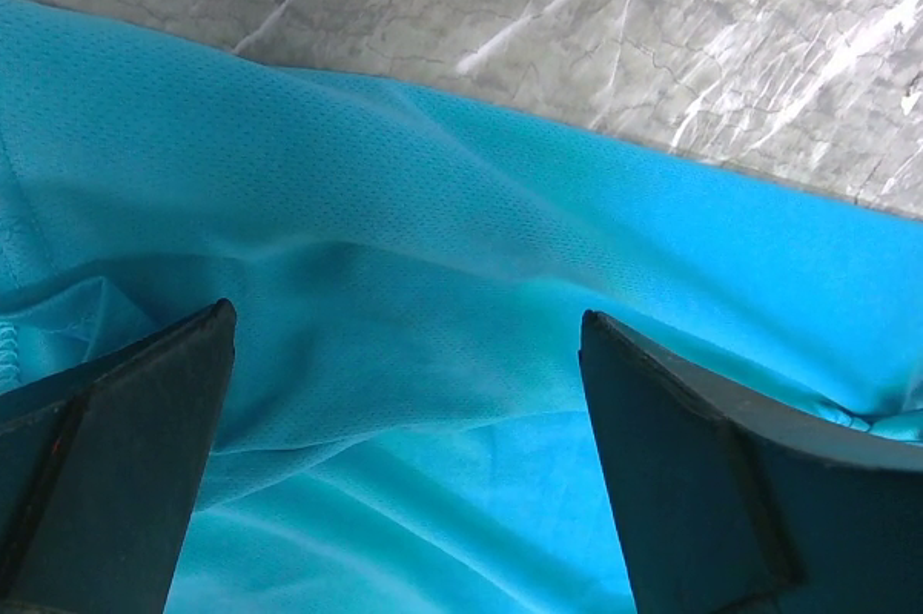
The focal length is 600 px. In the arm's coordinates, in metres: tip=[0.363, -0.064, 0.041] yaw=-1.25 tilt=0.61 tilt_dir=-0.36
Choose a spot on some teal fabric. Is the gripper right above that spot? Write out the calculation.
Teal fabric: at (412, 244)
Going straight down, the gripper lands at: (373, 278)
Offset right in the picture ≈ 0.009 m
Offset up in the picture ≈ 0.013 m
Picture right, in the arm's axes = (cos(yaw), sin(yaw)) = (cos(-1.25), sin(-1.25)) = (0.315, -0.949)
Picture up, in the arm's axes = (-sin(yaw), cos(yaw)) = (0.949, 0.315)
Move = offset right × picture right + offset up × picture up = 0.009 × (0.315, -0.949) + 0.013 × (0.949, 0.315) = (0.015, -0.004) m
Target = tip + move = (0.363, -0.064) + (0.015, -0.004) = (0.378, -0.068) m
Distance to move = √(0.015² + (-0.004)²) = 0.016 m
Lined up (within 0.02 m)? 0.016 < 0.02, so yes
